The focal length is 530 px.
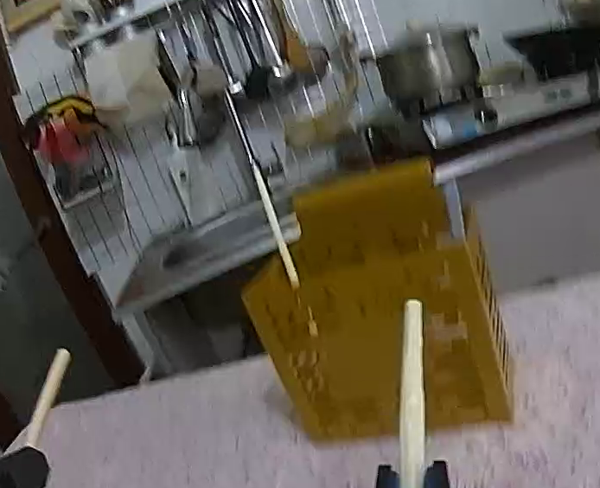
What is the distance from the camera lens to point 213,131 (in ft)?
4.818

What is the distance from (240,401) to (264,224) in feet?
2.217

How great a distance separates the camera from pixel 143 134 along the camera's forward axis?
4.869 ft

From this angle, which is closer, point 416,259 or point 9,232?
point 416,259

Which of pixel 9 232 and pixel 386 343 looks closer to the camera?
pixel 386 343

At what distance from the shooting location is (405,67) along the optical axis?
1.213m

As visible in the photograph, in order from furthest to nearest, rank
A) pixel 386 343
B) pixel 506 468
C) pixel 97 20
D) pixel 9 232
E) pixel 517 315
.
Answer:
pixel 9 232 → pixel 97 20 → pixel 517 315 → pixel 386 343 → pixel 506 468

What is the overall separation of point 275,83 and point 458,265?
119.3 centimetres

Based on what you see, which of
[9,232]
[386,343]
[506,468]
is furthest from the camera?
[9,232]

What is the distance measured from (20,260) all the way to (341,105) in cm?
107.4

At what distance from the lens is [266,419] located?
42.7 centimetres

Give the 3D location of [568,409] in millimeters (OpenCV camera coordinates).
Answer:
(167, 101, 292)

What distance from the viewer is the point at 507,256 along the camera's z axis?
3.882ft

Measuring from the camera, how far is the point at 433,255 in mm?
291

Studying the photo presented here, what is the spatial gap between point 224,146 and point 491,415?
1306 mm

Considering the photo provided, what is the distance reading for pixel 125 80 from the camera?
128.6 cm

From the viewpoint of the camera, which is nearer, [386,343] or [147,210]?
[386,343]

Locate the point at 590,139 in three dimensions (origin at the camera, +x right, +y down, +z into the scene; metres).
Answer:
(0.696, -0.284, 1.161)

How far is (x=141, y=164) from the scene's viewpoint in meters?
1.503

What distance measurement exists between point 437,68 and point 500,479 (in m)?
1.095

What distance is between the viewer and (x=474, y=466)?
283mm

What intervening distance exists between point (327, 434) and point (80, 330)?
1415 mm

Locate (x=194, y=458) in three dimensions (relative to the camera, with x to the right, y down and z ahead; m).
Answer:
(-0.092, 0.171, 0.411)
